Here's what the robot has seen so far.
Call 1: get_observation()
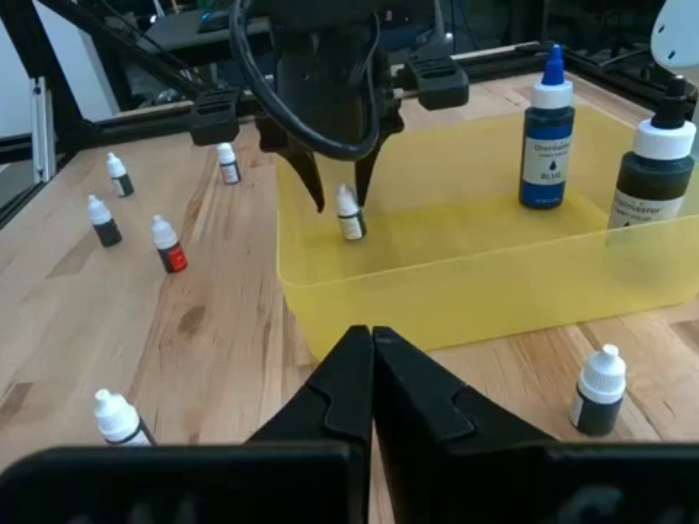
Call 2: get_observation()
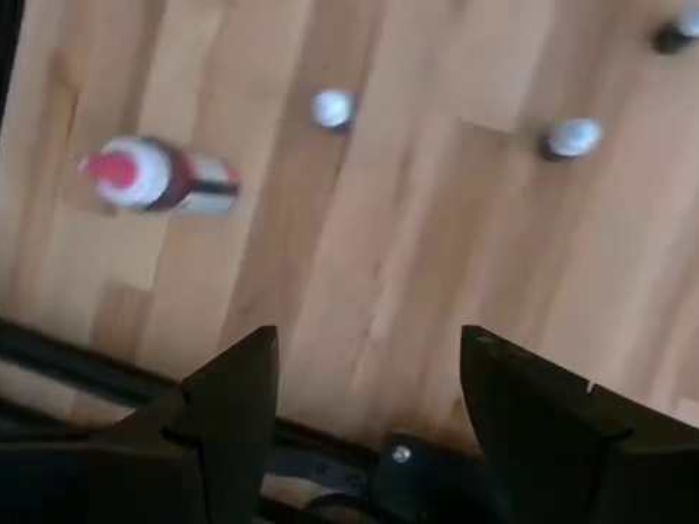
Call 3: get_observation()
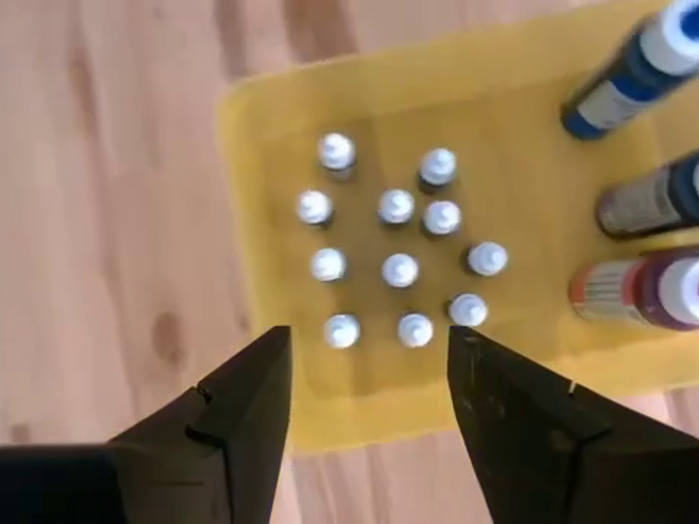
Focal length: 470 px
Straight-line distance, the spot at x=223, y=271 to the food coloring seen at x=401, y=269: 5 inches.
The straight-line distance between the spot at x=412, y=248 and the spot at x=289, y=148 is 4 inches.
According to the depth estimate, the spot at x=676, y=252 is 8 inches from the camera.
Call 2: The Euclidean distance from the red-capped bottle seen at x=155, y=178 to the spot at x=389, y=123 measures 5 inches.
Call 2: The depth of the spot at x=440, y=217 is 11 inches.
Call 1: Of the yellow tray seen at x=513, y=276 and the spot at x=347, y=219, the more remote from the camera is the spot at x=347, y=219.
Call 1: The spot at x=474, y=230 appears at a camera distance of 15 inches.
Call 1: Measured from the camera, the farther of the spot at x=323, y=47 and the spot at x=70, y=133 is the spot at x=70, y=133.
